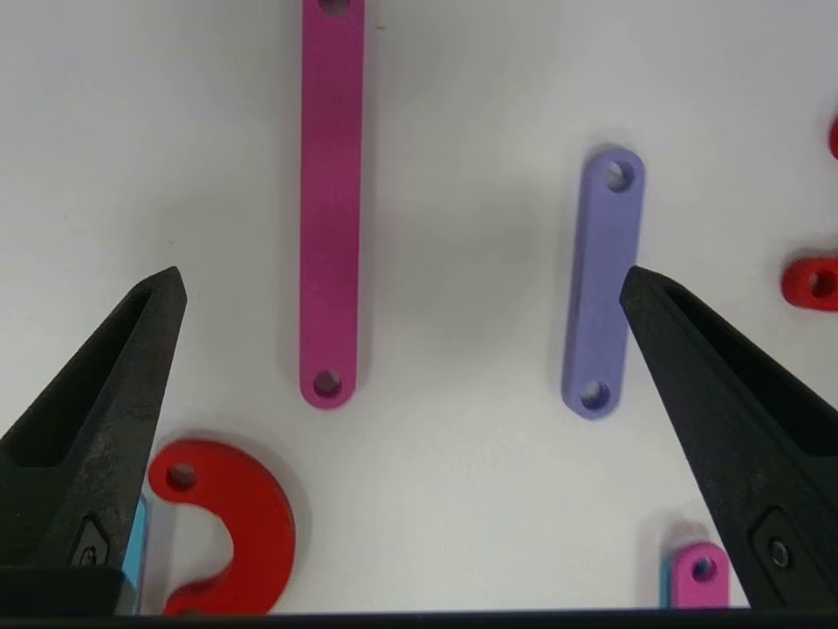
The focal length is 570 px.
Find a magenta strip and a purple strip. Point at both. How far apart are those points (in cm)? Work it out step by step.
Magenta strip: pixel (330, 202), depth ≈ 16.9 cm
Purple strip: pixel (605, 279), depth ≈ 18.1 cm
Gap across the image ≈ 9.1 cm
Depth gap = 18.1 - 16.9 = 1.2 cm
Distance = √(gap across the image² + depth gap²) = √(9.1² + 1.2²) = 9.2 cm
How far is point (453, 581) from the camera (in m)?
0.201
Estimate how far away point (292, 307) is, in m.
0.182
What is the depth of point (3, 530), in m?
0.066
